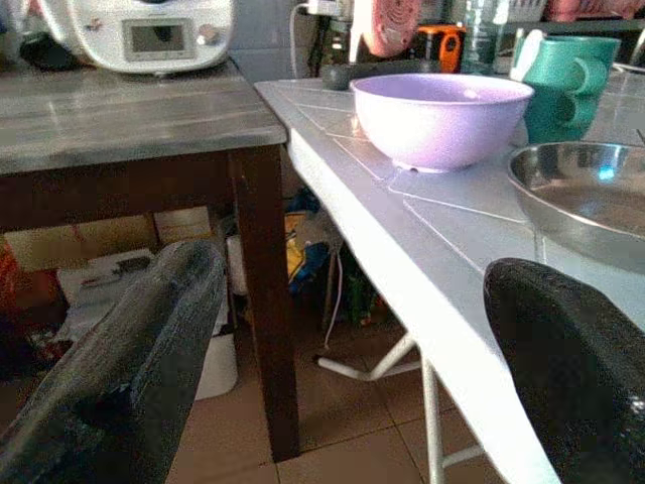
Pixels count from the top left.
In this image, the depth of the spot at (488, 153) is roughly 309 mm.
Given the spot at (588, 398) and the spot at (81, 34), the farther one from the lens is the spot at (81, 34).
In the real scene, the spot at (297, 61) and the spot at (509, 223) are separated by 939 mm, point to point.
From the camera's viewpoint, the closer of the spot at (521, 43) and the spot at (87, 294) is the spot at (521, 43).
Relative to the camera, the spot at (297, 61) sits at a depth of 1058 mm.
